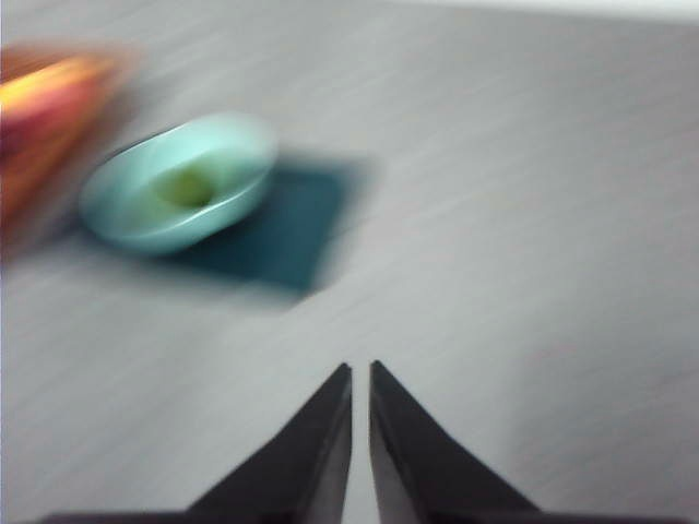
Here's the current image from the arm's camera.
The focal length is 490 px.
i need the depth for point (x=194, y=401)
14.5 inches
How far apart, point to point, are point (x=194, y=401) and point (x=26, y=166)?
11.3 inches
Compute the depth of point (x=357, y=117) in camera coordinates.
22.4 inches
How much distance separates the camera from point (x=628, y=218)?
18.1 inches
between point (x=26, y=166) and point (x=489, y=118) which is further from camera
point (x=489, y=118)
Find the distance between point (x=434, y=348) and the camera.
15.3 inches
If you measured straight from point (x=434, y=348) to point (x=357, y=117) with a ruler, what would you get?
11.9 inches
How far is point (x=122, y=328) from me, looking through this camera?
16.1 inches
